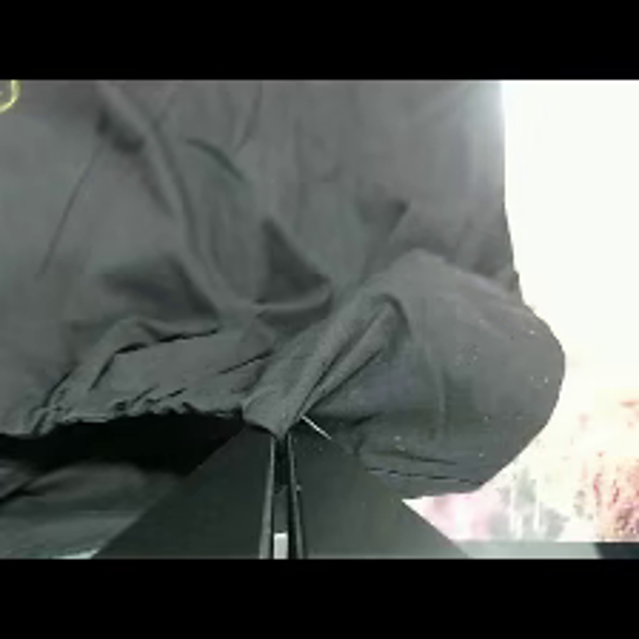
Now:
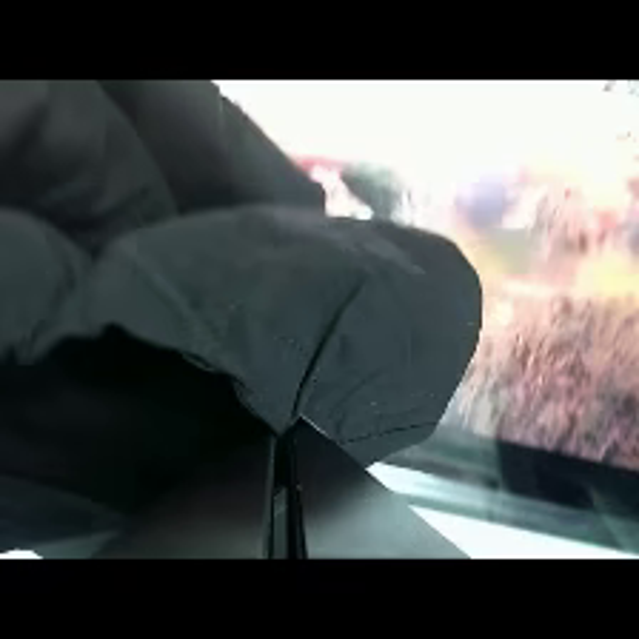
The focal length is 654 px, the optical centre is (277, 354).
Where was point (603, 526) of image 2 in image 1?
out of view
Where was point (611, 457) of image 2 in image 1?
out of view
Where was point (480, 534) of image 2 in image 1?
out of view
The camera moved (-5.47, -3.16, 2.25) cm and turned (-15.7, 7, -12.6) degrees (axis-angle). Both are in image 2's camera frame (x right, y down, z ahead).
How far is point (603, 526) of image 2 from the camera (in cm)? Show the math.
In image 1: out of view, so can't triangulate
Depth by eye ~ 44.3 cm
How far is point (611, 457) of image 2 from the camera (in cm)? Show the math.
In image 1: out of view, so can't triangulate
Depth by eye ~ 42.6 cm
